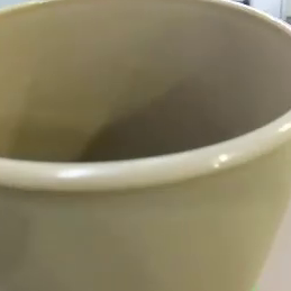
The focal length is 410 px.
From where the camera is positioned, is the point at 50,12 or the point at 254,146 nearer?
the point at 254,146

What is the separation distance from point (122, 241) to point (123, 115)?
0.073 meters

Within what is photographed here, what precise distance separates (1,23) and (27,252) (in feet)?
0.218

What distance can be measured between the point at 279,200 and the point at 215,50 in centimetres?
5.2

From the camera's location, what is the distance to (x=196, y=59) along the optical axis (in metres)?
0.113

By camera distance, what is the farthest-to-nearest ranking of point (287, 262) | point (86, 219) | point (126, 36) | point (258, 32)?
point (287, 262) > point (126, 36) > point (258, 32) > point (86, 219)

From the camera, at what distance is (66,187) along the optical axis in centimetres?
5.4

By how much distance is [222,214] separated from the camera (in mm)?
62

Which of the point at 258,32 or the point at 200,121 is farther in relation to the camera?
the point at 200,121

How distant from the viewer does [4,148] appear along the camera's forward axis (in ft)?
0.375

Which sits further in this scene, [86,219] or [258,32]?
[258,32]

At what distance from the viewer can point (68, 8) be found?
11.0 cm

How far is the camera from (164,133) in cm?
12.8

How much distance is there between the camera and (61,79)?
0.119 m

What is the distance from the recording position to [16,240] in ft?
0.201

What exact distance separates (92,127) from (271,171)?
0.254 feet

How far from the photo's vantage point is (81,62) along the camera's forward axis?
0.119 m

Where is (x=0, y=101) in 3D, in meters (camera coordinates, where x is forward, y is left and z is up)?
(0.108, 0.040, 0.013)

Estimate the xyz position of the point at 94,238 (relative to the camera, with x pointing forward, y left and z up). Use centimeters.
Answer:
(5.9, 0.8, -1.4)

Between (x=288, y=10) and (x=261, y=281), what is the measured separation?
12.820ft

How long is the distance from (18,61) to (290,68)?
7.2 cm

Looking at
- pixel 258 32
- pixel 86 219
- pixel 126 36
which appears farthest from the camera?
pixel 126 36

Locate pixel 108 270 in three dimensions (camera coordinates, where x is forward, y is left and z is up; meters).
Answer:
(0.063, 0.006, -0.020)
